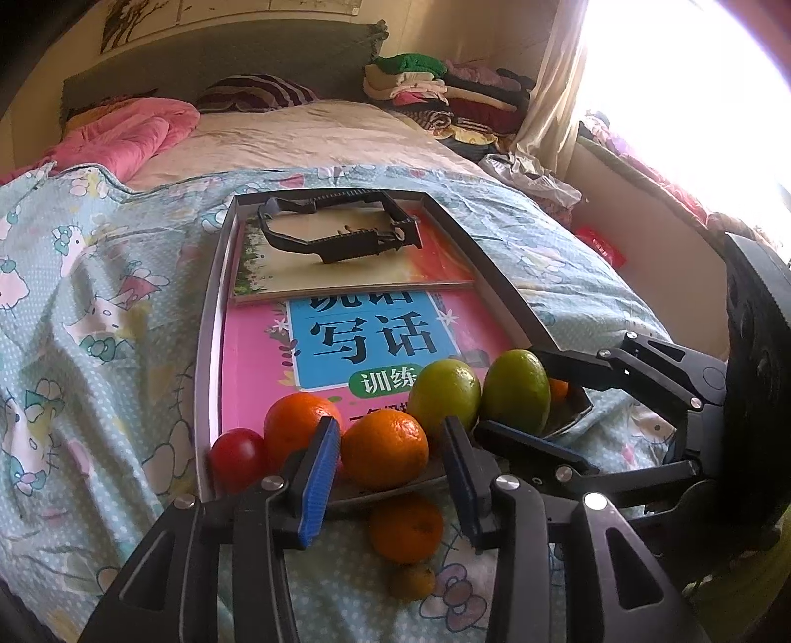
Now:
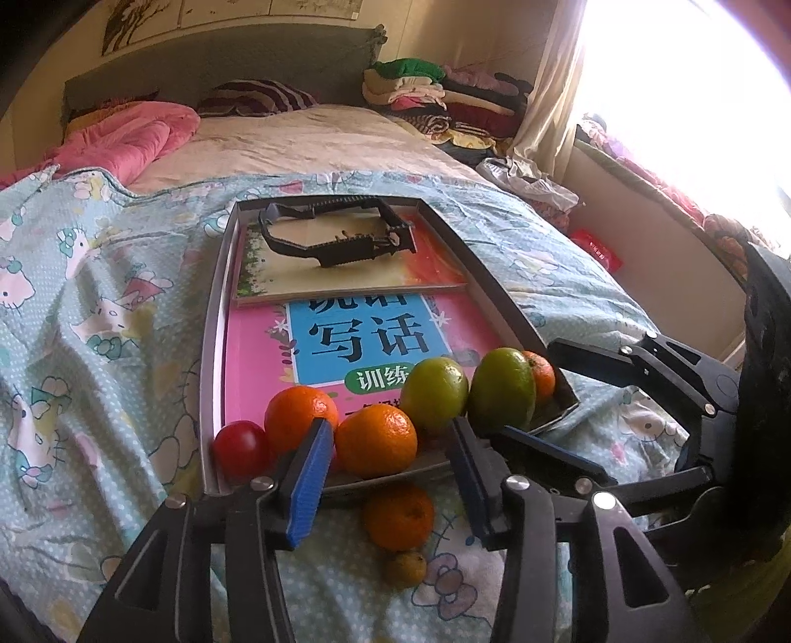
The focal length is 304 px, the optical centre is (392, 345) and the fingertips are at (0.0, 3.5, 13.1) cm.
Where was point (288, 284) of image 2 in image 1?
[289, 280]
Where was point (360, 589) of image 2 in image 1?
[365, 603]
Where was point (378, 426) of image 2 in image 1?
[384, 432]
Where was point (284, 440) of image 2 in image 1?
[285, 448]
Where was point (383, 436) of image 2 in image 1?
[390, 443]
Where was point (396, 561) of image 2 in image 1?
[403, 574]
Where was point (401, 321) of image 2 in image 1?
[407, 319]
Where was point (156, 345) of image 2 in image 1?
[151, 347]
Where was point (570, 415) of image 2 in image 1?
[583, 418]
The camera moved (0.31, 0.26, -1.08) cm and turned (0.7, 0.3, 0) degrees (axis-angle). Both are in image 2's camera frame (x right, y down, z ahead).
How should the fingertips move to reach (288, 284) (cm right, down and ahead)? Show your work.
In image 1: (289, 280)
Lens distortion: small
With the camera's turn undone = (289, 280) rotated by (-0.7, -0.3, 0) degrees = (287, 284)
Shift in x = 287 - 288 = -1 px, too small to triangulate
Depth ≈ 23.2 cm
Right of the camera ≈ -8.4 cm
Down from the camera ≈ -5.0 cm
Offset = (right, down, depth) - fingertips = (-8.4, -5.0, 23.2) - (0.0, 3.5, 13.1) = (-8.4, -8.5, 10.1) cm
Between the fingers? no
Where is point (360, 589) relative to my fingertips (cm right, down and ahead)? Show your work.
In image 1: (365, 603)
Lens distortion: too large to triangulate
Depth ≈ 11.7 cm
Right of the camera ≈ -1.6 cm
Down from the camera ≈ 12.4 cm
Offset = (right, down, depth) - fingertips = (-1.6, 12.4, 11.7) - (0.0, 3.5, 13.1) = (-1.6, 8.9, -1.4) cm
Between the fingers? no
